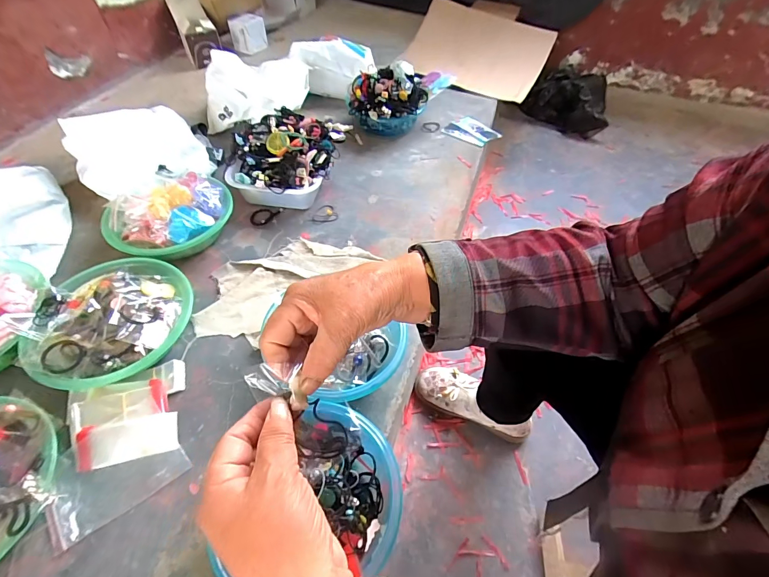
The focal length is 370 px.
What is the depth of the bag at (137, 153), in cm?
88.3
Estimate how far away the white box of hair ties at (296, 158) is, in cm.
87.0
